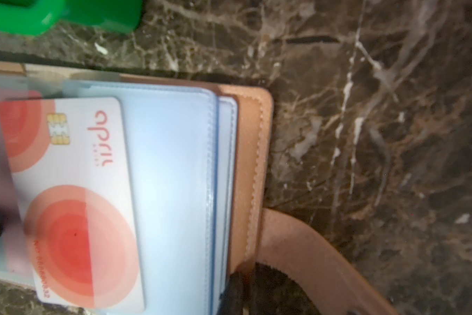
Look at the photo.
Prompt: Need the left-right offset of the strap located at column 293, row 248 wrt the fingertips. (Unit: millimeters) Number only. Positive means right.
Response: 18

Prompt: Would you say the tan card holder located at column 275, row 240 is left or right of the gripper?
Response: right

